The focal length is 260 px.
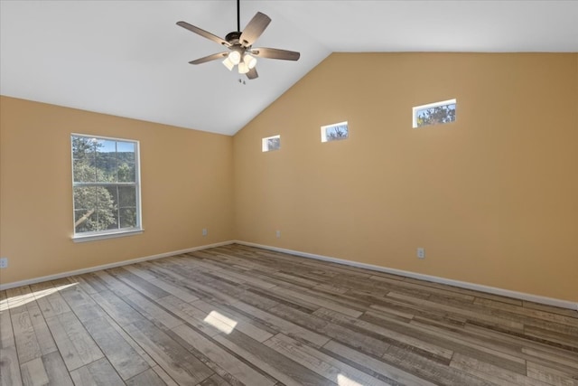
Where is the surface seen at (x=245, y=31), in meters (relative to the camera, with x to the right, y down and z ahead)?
(-0.38, -1.40, 2.28)

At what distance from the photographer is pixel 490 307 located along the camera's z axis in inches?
102

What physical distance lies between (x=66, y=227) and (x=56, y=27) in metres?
2.60

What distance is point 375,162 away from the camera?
380cm

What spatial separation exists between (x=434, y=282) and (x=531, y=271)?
0.94 meters

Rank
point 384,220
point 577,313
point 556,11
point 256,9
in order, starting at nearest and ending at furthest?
point 556,11, point 577,313, point 256,9, point 384,220

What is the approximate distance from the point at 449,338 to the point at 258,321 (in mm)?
1592

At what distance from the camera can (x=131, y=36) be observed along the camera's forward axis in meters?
3.03

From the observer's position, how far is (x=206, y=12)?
301 centimetres

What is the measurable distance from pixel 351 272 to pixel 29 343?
341 centimetres

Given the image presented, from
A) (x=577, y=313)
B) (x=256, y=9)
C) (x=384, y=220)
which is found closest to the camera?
(x=577, y=313)

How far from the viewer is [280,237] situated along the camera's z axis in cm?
508

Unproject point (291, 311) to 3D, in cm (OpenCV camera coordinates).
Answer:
(2, 117, 261)

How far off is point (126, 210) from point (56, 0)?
299 centimetres

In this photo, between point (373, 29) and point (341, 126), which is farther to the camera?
point (341, 126)

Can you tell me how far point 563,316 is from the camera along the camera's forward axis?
240cm

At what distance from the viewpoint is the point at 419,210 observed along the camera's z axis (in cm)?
342

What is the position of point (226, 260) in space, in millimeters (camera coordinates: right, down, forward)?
(-1080, 1166, 4527)

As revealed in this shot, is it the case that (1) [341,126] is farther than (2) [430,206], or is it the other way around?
(1) [341,126]

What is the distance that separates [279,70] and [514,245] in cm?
390

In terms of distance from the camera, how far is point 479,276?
3.01 meters

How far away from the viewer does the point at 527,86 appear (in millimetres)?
2697
